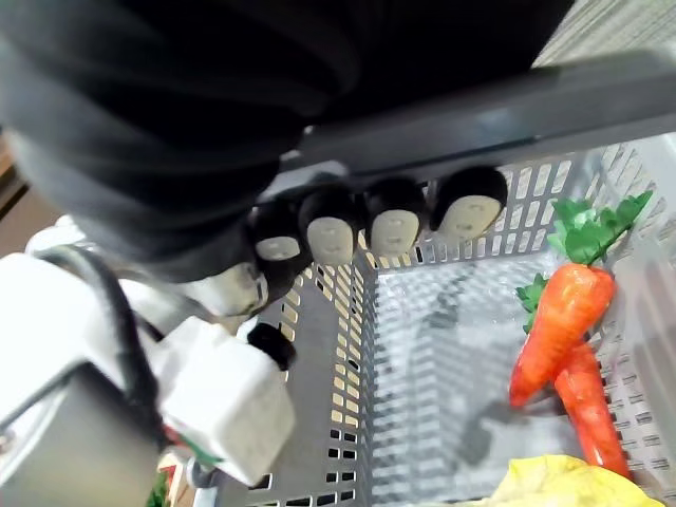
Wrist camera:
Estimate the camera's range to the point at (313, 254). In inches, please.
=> 3.9 in.
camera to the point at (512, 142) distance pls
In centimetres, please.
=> 7.6 cm.
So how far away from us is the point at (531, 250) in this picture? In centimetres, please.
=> 36.6 cm.
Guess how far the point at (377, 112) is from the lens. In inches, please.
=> 2.9 in.
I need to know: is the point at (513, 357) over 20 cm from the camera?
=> Yes.
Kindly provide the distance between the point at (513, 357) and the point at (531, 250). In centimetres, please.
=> 12.5 cm.
